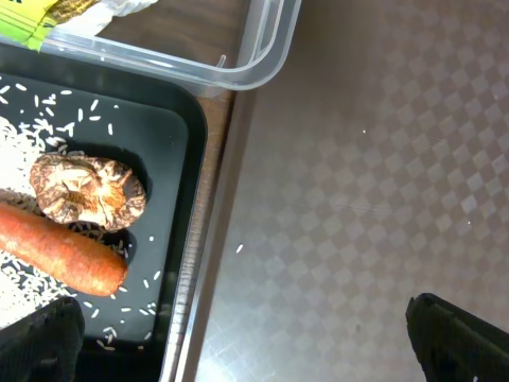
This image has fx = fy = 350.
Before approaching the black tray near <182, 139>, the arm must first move 4.1 centimeters to the left and 0.4 centimeters up.
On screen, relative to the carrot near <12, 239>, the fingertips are lower.
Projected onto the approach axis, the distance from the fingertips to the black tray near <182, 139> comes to 14.5 centimeters.
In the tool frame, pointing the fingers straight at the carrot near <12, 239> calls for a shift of 12.9 centimeters to the left and 3.5 centimeters down.
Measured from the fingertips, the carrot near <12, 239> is 16.0 centimeters away.
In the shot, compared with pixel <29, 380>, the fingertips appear higher.
